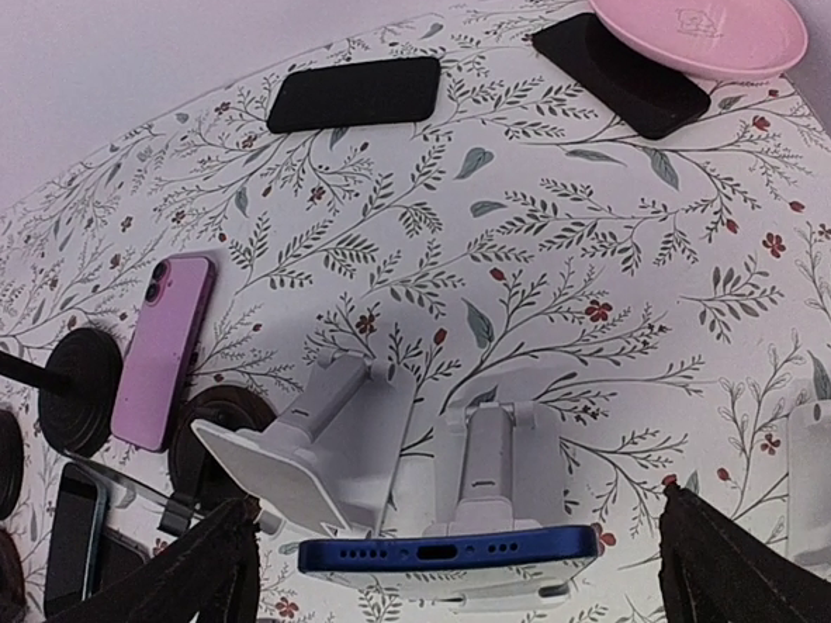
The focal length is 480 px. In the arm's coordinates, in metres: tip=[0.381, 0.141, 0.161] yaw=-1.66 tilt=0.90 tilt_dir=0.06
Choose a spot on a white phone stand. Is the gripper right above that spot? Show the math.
White phone stand: pixel (348, 464)
Spot straight below the gripper: (458, 528)
Gap right in the image ≈ -0.088 m
Gap up in the image ≈ 0.024 m
Image right, in the arm's axes = (cos(yaw), sin(yaw)) = (cos(-1.66), sin(-1.66)) = (-0.089, -0.996)
Image up, in the arm's axes = (-sin(yaw), cos(yaw)) = (0.996, -0.089)
Move = gap right × image right + gap up × image up = -0.088 × (-0.089, -0.996) + 0.024 × (0.996, -0.089) = (0.032, 0.086) m
New position = tip + move = (0.381, 0.141) + (0.032, 0.086) = (0.413, 0.227) m
Length of the move = √(0.032² + 0.086²) = 0.092 m
Lined up (within 0.02 m)? 0.092 ≥ 0.02, so no
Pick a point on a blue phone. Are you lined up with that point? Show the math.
Blue phone: pixel (554, 544)
Spot straight below the gripper: (458, 528)
Gap right in the image ≈ 0.019 m
Gap up in the image ≈ -0.004 m
Image right, in the arm's axes = (cos(yaw), sin(yaw)) = (cos(-1.66), sin(-1.66)) = (-0.089, -0.996)
Image up, in the arm's axes = (-sin(yaw), cos(yaw)) = (0.996, -0.089)
Move = gap right × image right + gap up × image up = 0.019 × (-0.089, -0.996) + (-0.004) × (0.996, -0.089) = (-0.006, -0.019) m
New position = tip + move = (0.381, 0.141) + (-0.006, -0.019) = (0.375, 0.122) m
Length of the move = √((-0.006)² + (-0.019)²) = 0.01992 m
Lined up (within 0.02 m)? 0.01992 < 0.02, so yes
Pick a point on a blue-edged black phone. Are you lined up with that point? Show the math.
Blue-edged black phone: pixel (79, 514)
Spot straight below the gripper: (458, 528)
Gap right in the image ≈ -0.318 m
Gap up in the image ≈ -0.033 m (measured in the arm's xy plane; from this camera angle, the point appears above the landing spot)
Image right, in the arm's axes = (cos(yaw), sin(yaw)) = (cos(-1.66), sin(-1.66)) = (-0.089, -0.996)
Image up, in the arm's axes = (-sin(yaw), cos(yaw)) = (0.996, -0.089)
Move = gap right × image right + gap up × image up = -0.318 × (-0.089, -0.996) + (-0.033) × (0.996, -0.089) = (-0.005, 0.320) m
New position = tip + move = (0.381, 0.141) + (-0.005, 0.320) = (0.376, 0.461) m
Length of the move = √((-0.005)² + 0.320²) = 0.320 m
Lined up (within 0.02 m)? 0.320 ≥ 0.02, so no
